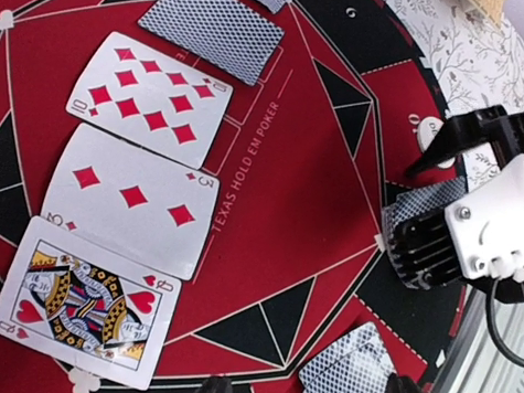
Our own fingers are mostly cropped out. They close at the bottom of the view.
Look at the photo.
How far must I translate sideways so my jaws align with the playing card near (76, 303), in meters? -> Roughly 0.110 m to the left for the playing card near (76, 303).
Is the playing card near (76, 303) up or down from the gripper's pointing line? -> In gripper coordinates, the vertical direction toward the playing card near (76, 303) is down.
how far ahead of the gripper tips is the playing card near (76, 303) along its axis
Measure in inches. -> Still 2.1 in.
